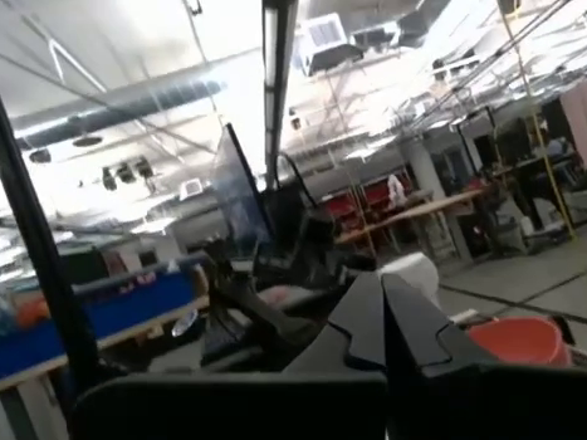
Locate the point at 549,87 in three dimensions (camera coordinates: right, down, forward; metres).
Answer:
(3.055, -1.583, 4.536)

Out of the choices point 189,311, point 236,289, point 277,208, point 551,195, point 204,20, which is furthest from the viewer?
point 551,195

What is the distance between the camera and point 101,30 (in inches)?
119.59

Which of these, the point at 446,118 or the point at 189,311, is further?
the point at 446,118

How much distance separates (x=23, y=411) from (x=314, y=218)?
266.2 centimetres

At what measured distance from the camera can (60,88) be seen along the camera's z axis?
3472 millimetres

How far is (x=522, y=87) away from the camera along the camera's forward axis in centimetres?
458.3

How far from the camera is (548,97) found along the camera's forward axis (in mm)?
4557

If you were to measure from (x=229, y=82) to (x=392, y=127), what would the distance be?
81.05 inches

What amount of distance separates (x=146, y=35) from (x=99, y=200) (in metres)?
2.037

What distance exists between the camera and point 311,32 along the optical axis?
372.6 centimetres

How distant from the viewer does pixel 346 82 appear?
4.734 m

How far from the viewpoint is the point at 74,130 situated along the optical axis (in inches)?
147.51

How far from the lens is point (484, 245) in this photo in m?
4.445

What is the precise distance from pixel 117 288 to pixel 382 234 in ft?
10.233

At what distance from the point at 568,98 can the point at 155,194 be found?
4.982 meters

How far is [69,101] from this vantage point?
3632 millimetres

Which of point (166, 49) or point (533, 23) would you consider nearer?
point (166, 49)

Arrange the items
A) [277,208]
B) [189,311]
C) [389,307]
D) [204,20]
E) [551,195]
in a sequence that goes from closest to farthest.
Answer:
[389,307] → [277,208] → [189,311] → [204,20] → [551,195]

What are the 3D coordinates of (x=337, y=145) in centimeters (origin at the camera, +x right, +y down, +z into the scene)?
(53.3, -88.8, 480.7)

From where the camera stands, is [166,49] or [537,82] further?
[537,82]

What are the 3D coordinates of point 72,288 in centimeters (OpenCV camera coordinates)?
(-38.2, 12.0, 74.0)

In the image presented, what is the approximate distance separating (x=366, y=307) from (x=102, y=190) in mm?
4935
